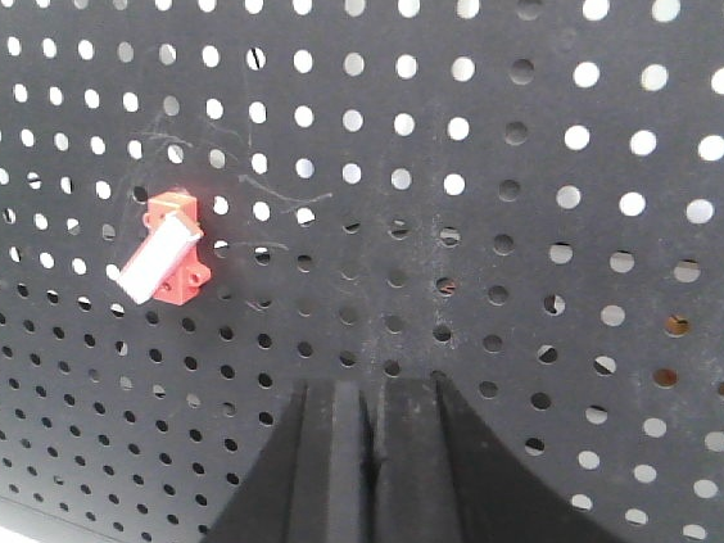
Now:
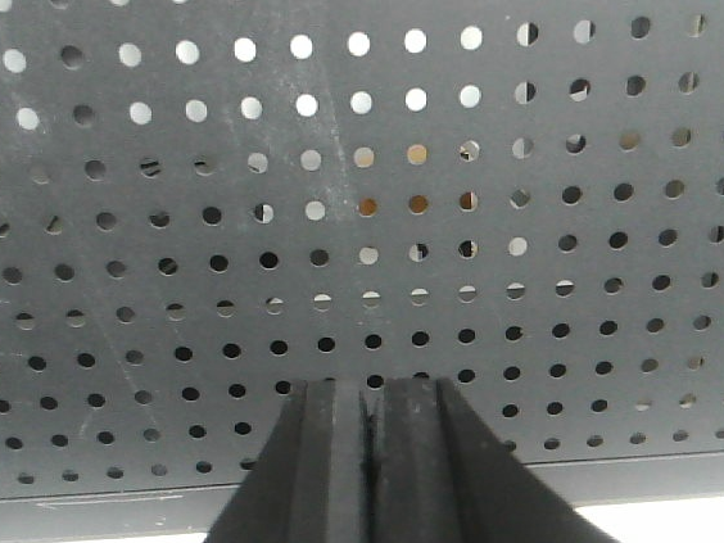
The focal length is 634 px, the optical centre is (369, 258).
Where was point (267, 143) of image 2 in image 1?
[671, 412]
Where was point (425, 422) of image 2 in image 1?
on the gripper
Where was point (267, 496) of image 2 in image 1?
on the gripper
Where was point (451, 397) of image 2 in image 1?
on the gripper
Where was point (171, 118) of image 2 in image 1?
[576, 366]
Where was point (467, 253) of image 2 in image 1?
out of view
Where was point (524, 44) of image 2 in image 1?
out of view
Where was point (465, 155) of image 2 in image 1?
out of view
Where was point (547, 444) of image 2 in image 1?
out of view
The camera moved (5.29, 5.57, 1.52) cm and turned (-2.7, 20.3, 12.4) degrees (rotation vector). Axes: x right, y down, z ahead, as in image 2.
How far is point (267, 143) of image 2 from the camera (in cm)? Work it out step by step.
Match in image 1: (671, 412)
Lens distortion: small
With the camera's turn undone = (671, 412) rotated by (2.7, -20.3, -12.4) degrees = (446, 329)
Parallax in y = 329 − 143 = 186 px
Pixels from centre = 329 − 258 = 71 px
Depth = (focal length × move down − pixels from centre × move ahead) / parallax = (634 × 5.57 − 71 × 1.52) / 186 = (3531.38 − 107.92) / 186 = 3423.46 / 186 = 18.4 cm
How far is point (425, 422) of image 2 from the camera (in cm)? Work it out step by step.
Match in image 1: it moves with the camera, so can't triangulate
Estimated depth ≈ 9.5 cm
